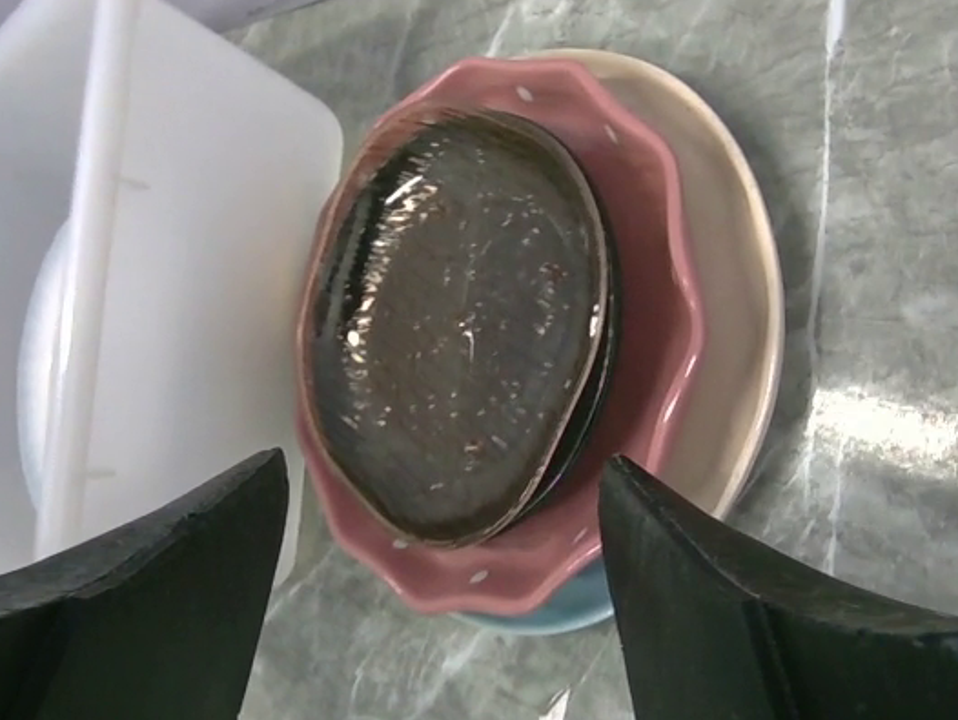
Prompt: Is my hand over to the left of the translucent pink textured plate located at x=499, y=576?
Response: yes

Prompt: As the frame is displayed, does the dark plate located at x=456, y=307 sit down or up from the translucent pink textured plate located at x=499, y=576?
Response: up

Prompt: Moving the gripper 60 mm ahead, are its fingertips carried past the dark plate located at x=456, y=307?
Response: no

